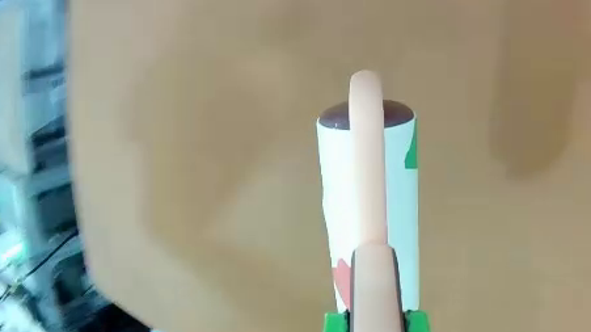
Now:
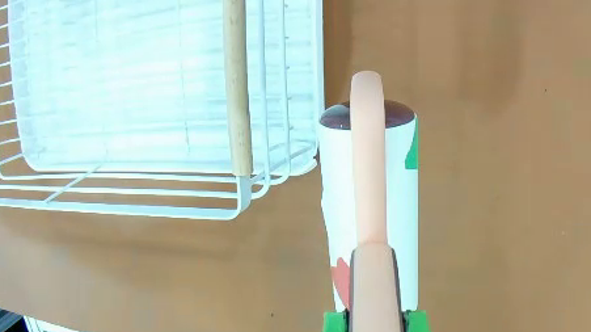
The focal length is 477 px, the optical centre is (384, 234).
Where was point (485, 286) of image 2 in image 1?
out of view
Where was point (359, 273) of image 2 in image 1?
moved
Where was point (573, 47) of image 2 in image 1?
out of view
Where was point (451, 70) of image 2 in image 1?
out of view
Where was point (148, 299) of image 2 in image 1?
out of view
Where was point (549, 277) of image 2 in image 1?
out of view
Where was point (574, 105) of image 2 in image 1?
out of view
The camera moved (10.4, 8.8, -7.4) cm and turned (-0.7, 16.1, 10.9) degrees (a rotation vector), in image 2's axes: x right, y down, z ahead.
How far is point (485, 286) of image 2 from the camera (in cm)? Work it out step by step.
In image 1: out of view, so can't triangulate
Depth by eye ≈ 45.3 cm
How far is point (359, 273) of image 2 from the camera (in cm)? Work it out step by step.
In image 1: it moved, so can't triangulate
Depth by eye ≈ 16.0 cm
